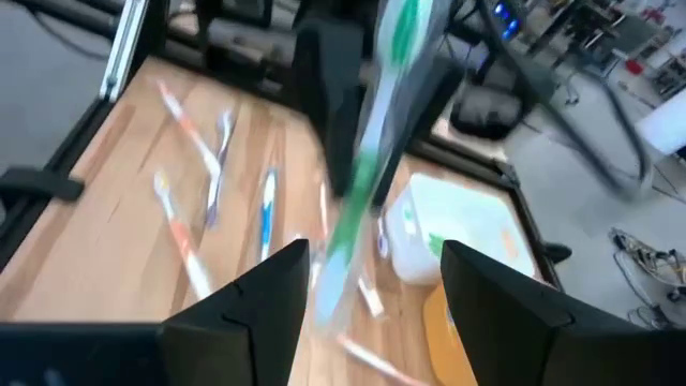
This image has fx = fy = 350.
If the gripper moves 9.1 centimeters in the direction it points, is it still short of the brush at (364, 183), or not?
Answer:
No
